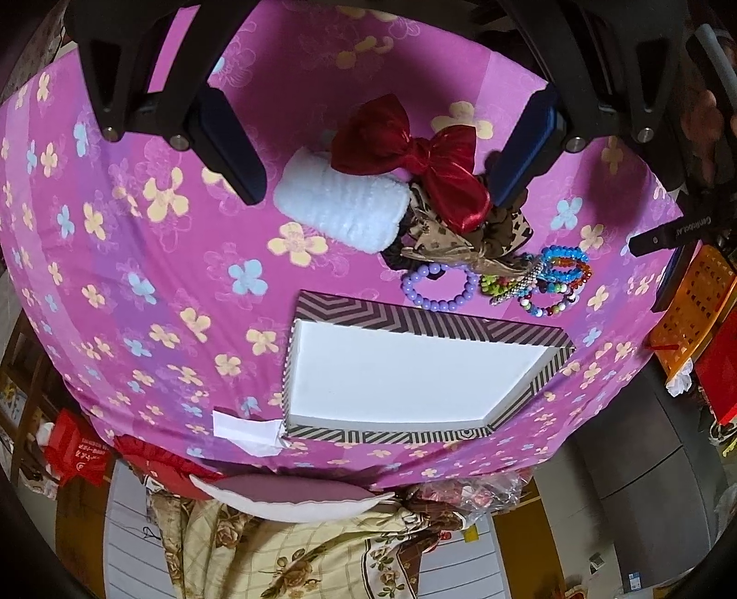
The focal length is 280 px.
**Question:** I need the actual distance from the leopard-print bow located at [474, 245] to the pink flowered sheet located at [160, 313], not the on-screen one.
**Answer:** 31.5 cm

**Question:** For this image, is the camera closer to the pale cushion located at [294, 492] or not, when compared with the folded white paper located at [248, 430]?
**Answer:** No

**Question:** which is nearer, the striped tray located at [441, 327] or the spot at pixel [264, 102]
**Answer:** The spot at pixel [264, 102]

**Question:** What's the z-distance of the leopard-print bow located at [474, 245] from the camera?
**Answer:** 19.9 cm

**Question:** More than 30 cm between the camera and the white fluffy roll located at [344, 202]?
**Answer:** No

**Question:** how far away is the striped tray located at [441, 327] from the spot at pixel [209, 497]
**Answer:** 91.3 cm

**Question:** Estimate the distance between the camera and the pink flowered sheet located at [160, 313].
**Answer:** 23.5 cm

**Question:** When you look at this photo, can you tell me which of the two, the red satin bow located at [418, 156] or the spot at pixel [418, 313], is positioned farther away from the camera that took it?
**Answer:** The spot at pixel [418, 313]

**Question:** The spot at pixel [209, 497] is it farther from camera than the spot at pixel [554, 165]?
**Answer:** Yes

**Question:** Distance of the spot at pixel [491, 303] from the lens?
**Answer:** 25.7 cm

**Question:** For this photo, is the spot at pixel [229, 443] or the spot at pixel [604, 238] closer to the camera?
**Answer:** The spot at pixel [604, 238]

